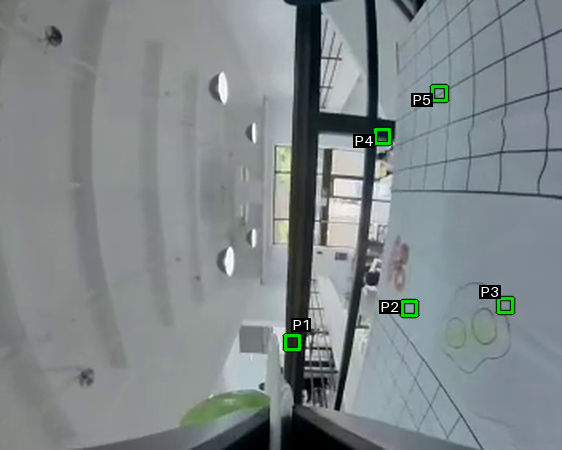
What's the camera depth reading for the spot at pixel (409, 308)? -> Along the camera's viewing axis, the spot at pixel (409, 308) is 17.5 in out.
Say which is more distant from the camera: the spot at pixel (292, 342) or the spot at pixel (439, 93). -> From the camera's viewpoint, the farther of the spot at pixel (292, 342) and the spot at pixel (439, 93) is the spot at pixel (292, 342).
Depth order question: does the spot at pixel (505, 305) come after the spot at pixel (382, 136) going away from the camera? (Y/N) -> N
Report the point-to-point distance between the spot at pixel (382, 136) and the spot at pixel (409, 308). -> The straight-line distance between the spot at pixel (382, 136) and the spot at pixel (409, 308) is 19.8 in.
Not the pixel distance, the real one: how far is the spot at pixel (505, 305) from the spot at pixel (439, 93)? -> The spot at pixel (505, 305) and the spot at pixel (439, 93) are 15.4 in apart.
